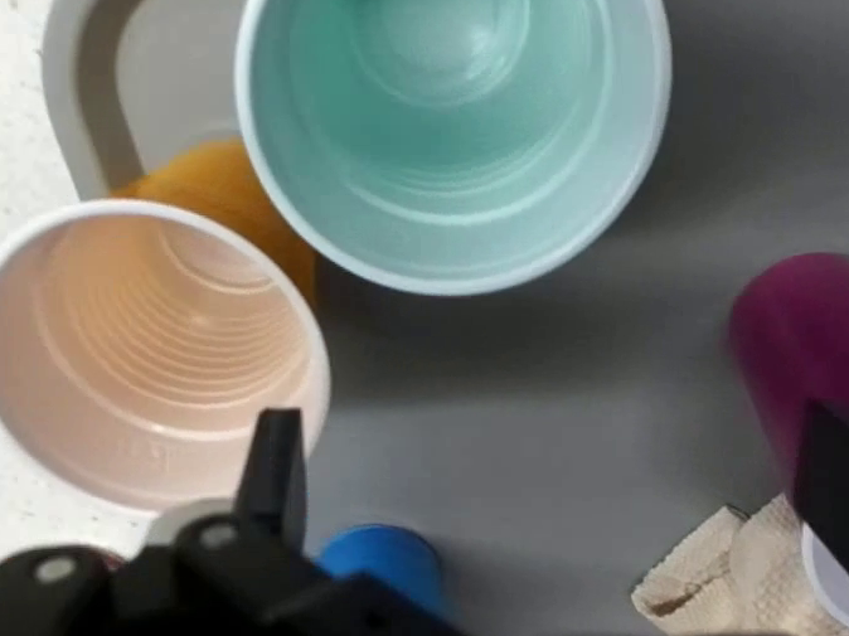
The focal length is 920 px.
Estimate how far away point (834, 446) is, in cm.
14.8
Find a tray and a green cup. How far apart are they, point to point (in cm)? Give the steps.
Tray: pixel (541, 426), depth: about 37.0 cm
Green cup: pixel (456, 48), depth: about 30.3 cm
Difference across the image: about 13.6 cm
Depth difference = 37.0 - 30.3 = 6.7 cm
Straight-line distance = sqrt(difference across the image^2 + depth difference^2) = sqrt(13.6^2 + 6.7^2) = 15.2 cm
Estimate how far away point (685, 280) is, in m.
0.338
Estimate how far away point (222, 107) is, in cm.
31.7
